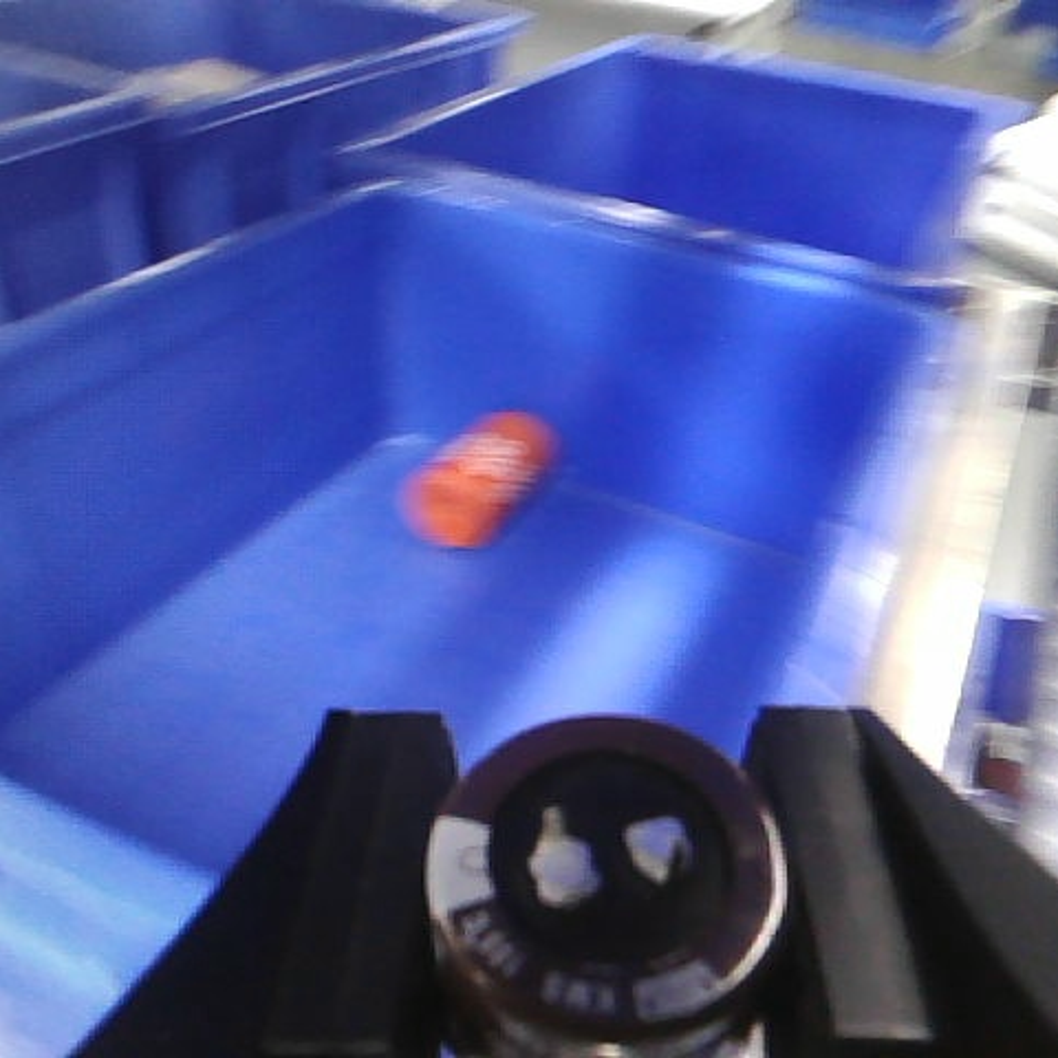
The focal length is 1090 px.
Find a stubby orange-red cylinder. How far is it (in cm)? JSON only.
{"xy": [481, 477], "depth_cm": 55.7}
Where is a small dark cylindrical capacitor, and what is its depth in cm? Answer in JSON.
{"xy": [609, 871], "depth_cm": 8.6}
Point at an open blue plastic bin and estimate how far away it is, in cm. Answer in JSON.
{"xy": [181, 422], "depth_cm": 46.9}
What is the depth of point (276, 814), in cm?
9.3
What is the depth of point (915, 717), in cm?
49.3
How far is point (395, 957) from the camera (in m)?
0.08
